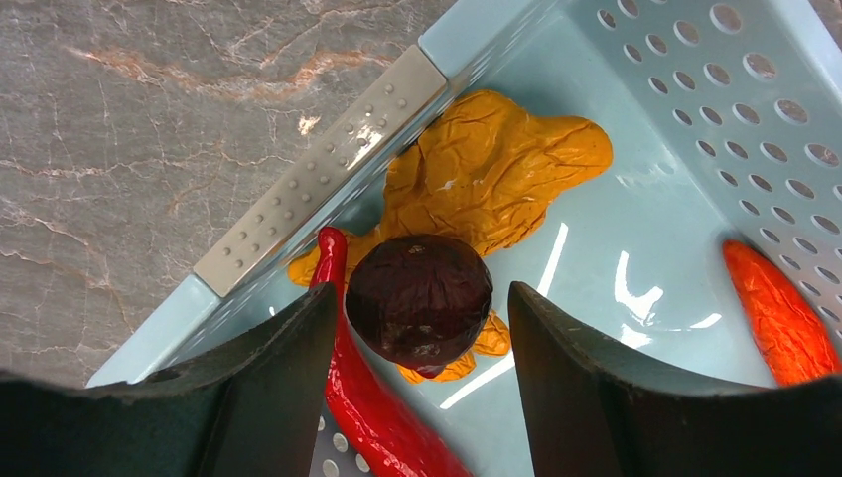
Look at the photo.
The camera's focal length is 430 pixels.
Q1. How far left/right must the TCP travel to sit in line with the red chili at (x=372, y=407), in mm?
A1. left: 22 millimeters

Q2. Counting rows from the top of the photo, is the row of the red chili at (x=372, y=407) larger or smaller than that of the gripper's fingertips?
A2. larger

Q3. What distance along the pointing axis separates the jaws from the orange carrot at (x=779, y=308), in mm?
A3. about 7 millimeters

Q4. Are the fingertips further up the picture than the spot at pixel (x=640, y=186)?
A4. no

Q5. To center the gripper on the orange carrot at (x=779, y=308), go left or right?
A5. right

